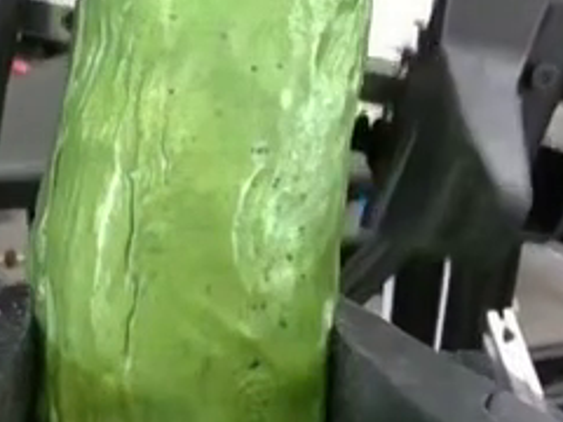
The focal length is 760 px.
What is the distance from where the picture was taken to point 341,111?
0.09 meters

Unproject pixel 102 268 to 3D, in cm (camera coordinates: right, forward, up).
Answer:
(-2.0, 8.4, -0.6)

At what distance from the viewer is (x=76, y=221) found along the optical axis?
8.5 centimetres

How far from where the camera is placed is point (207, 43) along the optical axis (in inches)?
3.36

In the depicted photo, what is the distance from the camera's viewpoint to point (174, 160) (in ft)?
0.28

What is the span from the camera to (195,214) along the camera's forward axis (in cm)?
8.5

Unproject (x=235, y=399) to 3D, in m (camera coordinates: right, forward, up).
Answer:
(-0.005, 0.086, -0.021)

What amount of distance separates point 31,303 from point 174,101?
31 millimetres

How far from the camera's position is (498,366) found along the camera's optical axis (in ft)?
1.80

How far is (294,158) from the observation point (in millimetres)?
88

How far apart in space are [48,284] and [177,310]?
17mm

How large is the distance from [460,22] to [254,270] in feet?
0.35

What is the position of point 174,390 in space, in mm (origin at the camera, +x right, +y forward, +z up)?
(-12, 84, -20)

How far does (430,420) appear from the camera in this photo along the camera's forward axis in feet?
0.25

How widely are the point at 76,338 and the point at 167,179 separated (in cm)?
2.1

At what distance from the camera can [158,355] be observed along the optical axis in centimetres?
8.4
